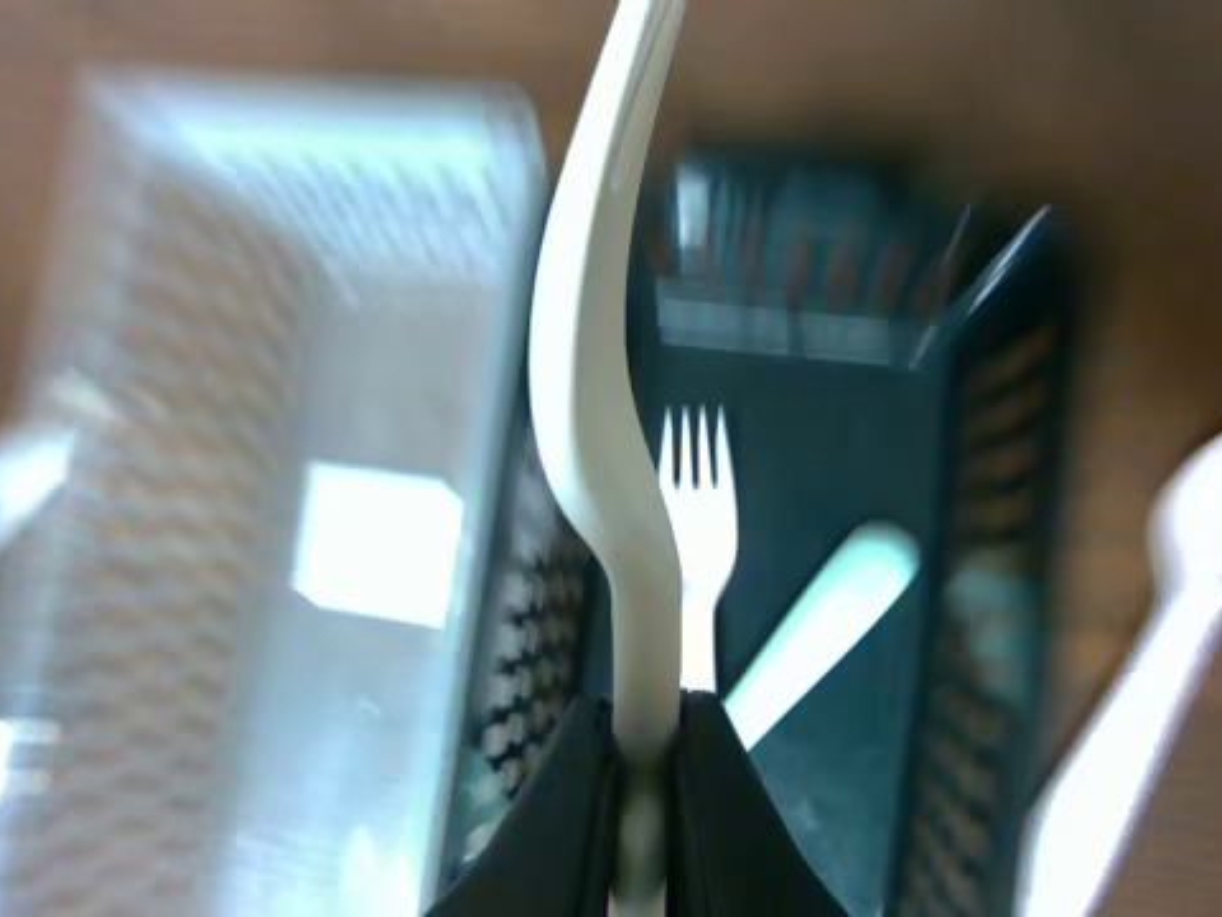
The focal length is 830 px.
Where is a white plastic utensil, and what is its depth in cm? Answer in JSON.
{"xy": [861, 582], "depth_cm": 25.5}
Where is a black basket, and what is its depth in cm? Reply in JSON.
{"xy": [851, 309], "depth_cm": 24.8}
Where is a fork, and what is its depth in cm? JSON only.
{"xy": [698, 497], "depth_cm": 26.6}
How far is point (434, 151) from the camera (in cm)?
20.6
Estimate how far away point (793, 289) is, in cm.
24.0
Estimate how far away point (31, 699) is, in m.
0.310
